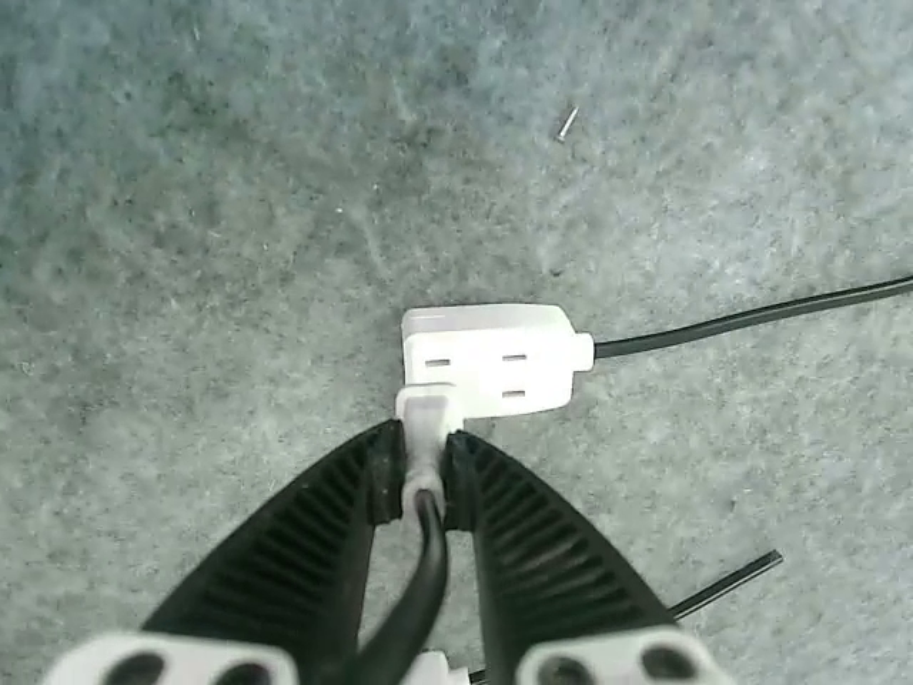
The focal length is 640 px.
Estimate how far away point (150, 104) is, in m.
0.161
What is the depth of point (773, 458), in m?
0.238
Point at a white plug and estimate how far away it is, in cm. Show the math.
Pixel: (508, 357)
Edges: (405, 365), (592, 354)
Apparent size = sqrt((592 - 405)^2 + (365 - 354)^2) = 187 px
True size: about 5.8 cm
Distance from the camera = focal length * true size / apparent size = 640 * 5.8 / 187 = 19.9 cm
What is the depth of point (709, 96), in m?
0.179
